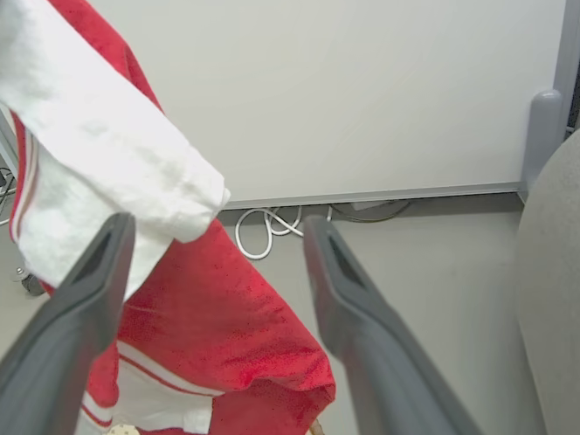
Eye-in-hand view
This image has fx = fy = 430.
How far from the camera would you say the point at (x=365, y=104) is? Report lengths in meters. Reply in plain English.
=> The range from the camera to the point at (x=365, y=104) is 0.714 meters.
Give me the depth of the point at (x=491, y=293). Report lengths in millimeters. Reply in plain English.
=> The point at (x=491, y=293) is at a depth of 708 millimeters.
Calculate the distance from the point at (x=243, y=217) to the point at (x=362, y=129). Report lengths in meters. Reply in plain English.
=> The actual distance between the point at (x=243, y=217) and the point at (x=362, y=129) is close to 0.336 meters.
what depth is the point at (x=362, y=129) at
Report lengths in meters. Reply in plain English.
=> The point at (x=362, y=129) has a depth from the camera of 0.741 meters.
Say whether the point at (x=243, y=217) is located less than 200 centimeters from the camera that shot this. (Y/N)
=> Y
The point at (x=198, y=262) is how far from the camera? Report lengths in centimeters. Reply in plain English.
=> Measured from the camera, the point at (x=198, y=262) is 16.0 centimeters away.
